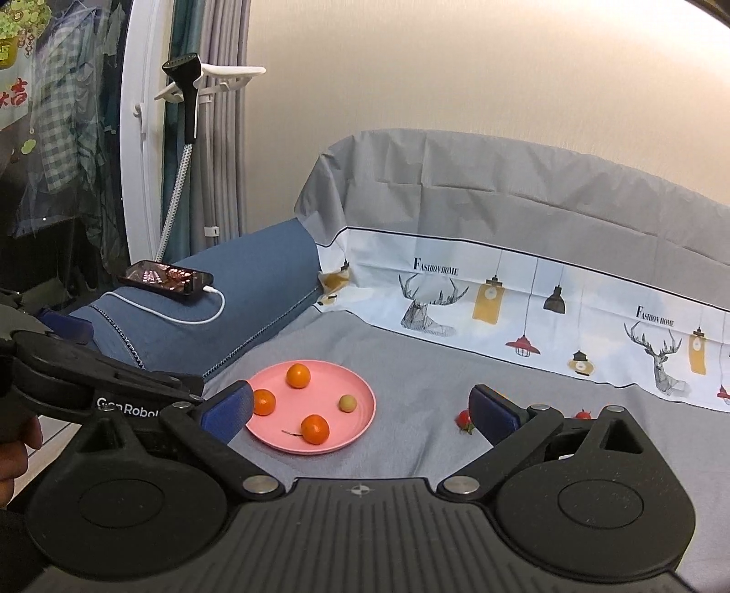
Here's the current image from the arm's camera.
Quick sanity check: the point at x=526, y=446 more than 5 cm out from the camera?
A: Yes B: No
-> A
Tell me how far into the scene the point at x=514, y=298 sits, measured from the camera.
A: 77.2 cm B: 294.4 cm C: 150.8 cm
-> A
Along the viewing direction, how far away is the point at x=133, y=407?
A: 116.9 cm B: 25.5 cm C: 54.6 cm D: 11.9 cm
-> D
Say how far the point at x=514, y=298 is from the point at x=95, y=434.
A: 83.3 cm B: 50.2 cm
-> A
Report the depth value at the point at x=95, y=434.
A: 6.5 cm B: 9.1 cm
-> A
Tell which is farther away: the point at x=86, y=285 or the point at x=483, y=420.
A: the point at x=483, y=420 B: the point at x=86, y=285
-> B
